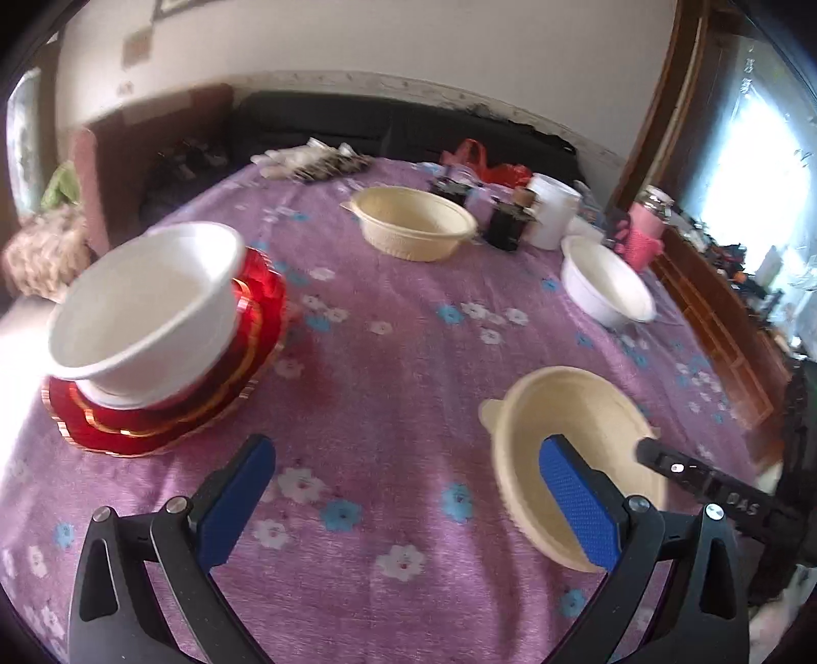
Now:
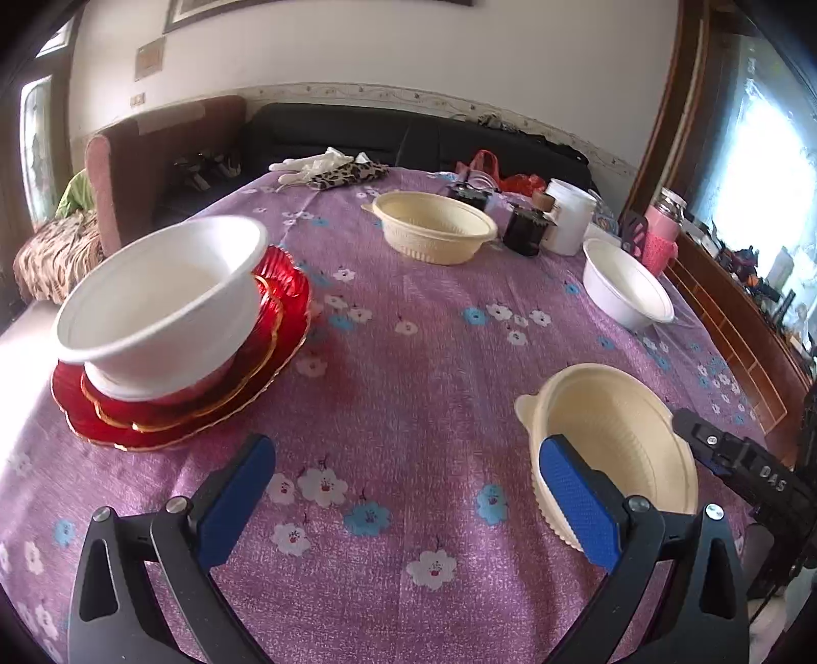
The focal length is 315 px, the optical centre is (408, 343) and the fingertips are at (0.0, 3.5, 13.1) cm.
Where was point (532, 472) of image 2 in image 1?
[496, 472]
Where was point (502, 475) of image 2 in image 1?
[469, 475]
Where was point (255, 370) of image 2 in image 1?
[235, 375]
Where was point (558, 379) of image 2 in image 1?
[528, 381]
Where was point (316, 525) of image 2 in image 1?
[294, 520]
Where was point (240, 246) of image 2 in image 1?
[219, 256]
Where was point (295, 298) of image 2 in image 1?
[272, 300]
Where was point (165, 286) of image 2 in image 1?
[151, 291]
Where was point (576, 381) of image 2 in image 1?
[548, 384]
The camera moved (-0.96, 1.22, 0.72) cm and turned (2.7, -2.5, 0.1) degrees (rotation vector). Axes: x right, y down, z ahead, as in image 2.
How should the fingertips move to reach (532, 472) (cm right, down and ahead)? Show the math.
Match in image 1: (496, 472)
Lens distortion: too large to triangulate
Depth by eye ≈ 17.3 cm
Right of the camera ≈ 7.8 cm
Down from the camera ≈ 8.0 cm
Offset = (right, down, depth) - fingertips = (7.8, 8.0, 17.3) - (0.0, 3.5, 13.1) = (7.8, 4.5, 4.2) cm
Between the fingers? no
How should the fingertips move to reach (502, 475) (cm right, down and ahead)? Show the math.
Match in image 1: (469, 475)
Lens distortion: too large to triangulate
Depth by eye ≈ 17.6 cm
Right of the camera ≈ 5.8 cm
Down from the camera ≈ 8.2 cm
Offset = (right, down, depth) - fingertips = (5.8, 8.2, 17.6) - (0.0, 3.5, 13.1) = (5.8, 4.7, 4.5) cm
Between the fingers? no
